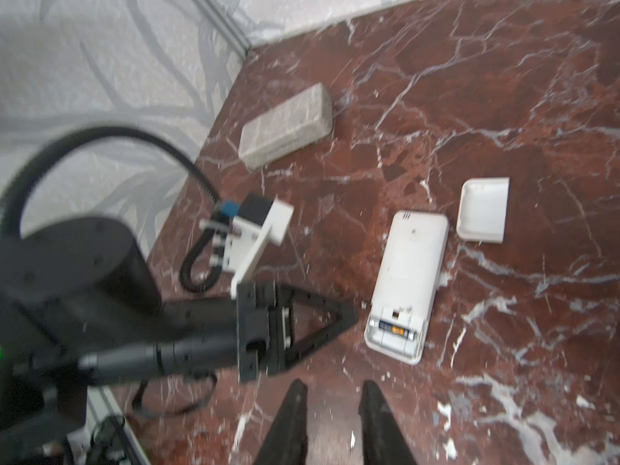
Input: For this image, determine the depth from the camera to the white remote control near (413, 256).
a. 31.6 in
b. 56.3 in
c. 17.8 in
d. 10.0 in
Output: d.
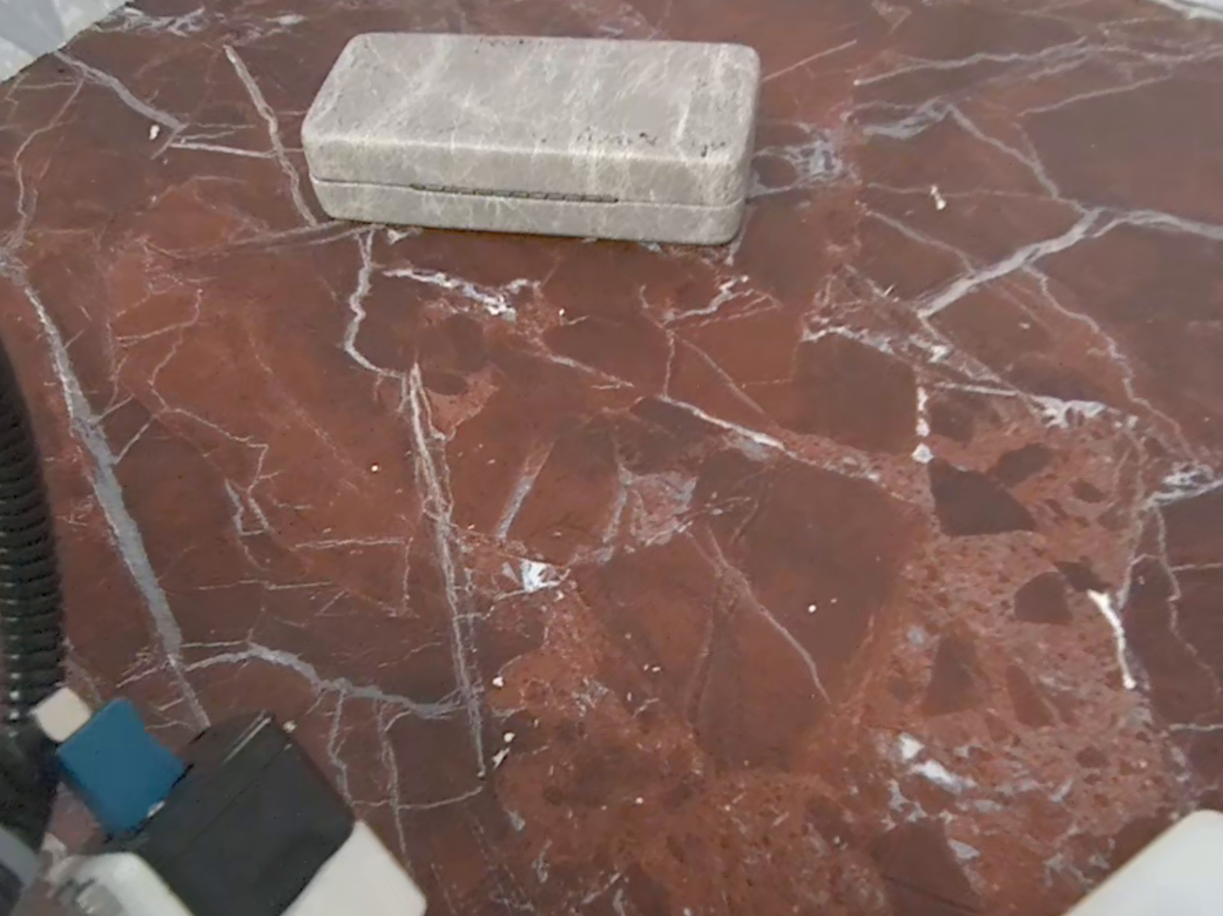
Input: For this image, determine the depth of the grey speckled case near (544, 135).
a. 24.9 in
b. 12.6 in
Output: b.
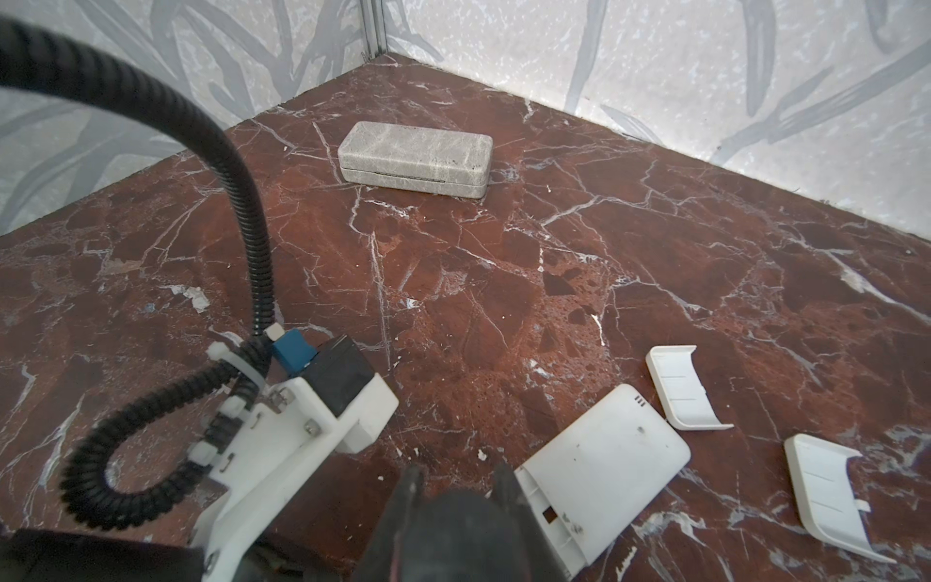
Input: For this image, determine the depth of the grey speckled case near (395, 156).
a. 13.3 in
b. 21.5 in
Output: a.
